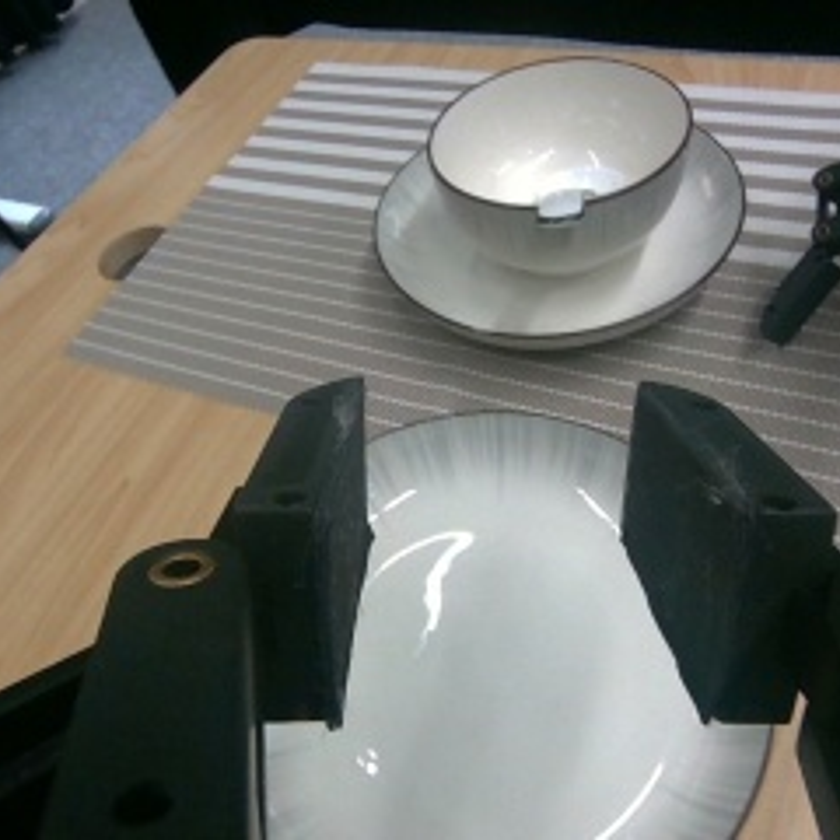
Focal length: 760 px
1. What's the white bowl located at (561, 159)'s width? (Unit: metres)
In reality, the white bowl located at (561, 159) is 0.116 m wide.
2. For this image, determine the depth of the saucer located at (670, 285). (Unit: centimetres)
From the lens, the saucer located at (670, 285) is about 35.3 cm away.
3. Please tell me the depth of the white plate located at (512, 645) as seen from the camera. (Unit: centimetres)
The distance from the camera to the white plate located at (512, 645) is 26.8 cm.
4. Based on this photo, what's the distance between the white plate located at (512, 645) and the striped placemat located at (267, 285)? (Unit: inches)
Straight-line distance, the white plate located at (512, 645) to the striped placemat located at (267, 285): 9.9 in.
